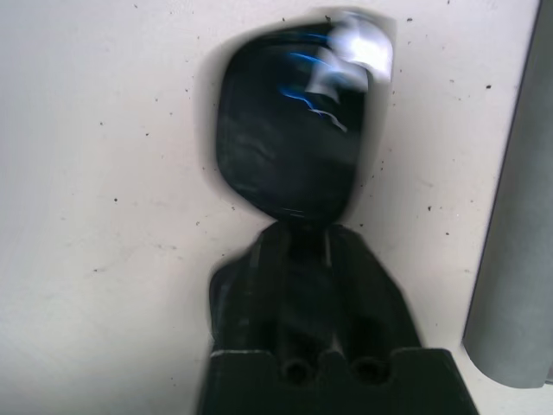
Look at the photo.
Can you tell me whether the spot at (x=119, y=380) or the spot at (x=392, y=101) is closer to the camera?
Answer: spot at (x=392, y=101)
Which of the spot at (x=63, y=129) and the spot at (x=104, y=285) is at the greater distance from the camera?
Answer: spot at (x=104, y=285)
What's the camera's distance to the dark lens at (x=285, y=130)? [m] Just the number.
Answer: 0.109
